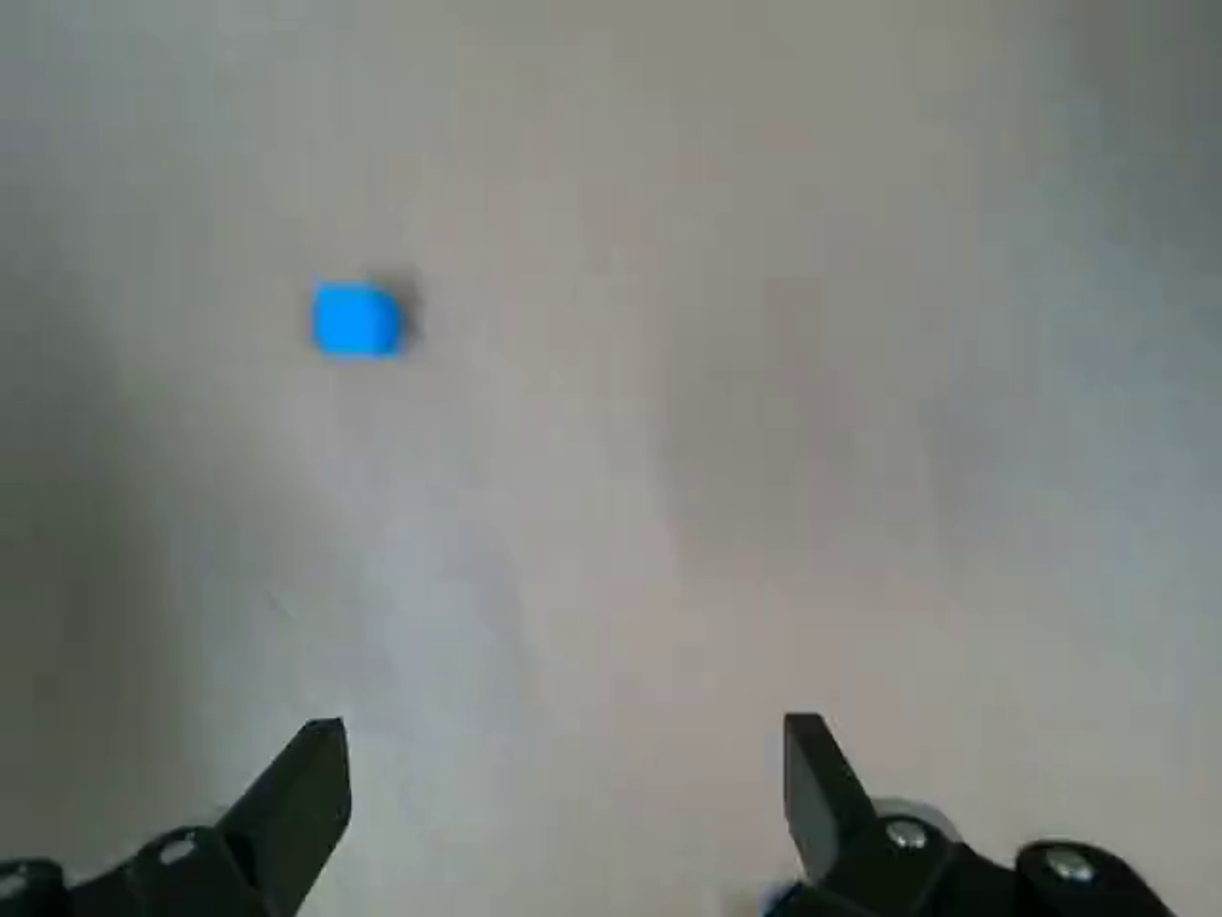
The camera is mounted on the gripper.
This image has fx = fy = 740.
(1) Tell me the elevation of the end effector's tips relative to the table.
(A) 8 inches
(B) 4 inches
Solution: (B)
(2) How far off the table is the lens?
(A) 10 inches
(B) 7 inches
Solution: (A)
